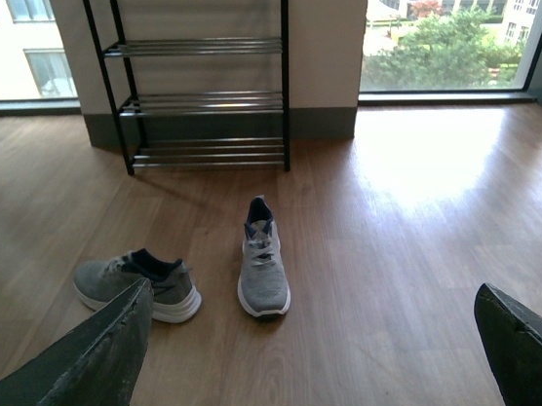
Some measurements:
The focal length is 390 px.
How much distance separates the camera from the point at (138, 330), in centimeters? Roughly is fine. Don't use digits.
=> Nine centimetres
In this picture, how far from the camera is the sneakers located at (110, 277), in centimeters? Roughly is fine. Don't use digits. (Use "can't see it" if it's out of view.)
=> Seventy-four centimetres
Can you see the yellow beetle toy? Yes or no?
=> No
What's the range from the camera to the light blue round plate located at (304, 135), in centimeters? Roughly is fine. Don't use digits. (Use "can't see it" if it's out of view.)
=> can't see it
